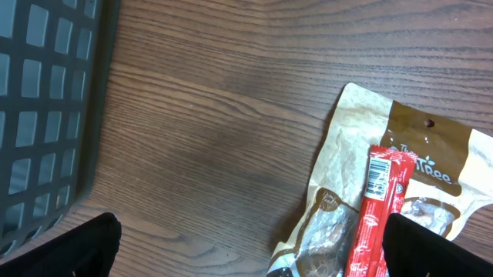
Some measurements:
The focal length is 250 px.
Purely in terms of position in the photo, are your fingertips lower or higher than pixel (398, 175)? lower
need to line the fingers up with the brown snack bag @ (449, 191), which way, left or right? right
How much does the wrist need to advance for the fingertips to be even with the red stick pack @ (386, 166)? 3.9 inches
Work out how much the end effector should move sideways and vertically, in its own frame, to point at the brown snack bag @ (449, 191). 6.6 inches to the right and 2.2 inches down
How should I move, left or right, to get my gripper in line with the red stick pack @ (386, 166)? right
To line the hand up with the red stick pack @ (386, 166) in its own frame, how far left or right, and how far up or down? 4.4 inches to the right and 1.4 inches down
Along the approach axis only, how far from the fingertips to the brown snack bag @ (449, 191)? 3.7 inches
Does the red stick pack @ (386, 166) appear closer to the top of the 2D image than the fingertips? yes
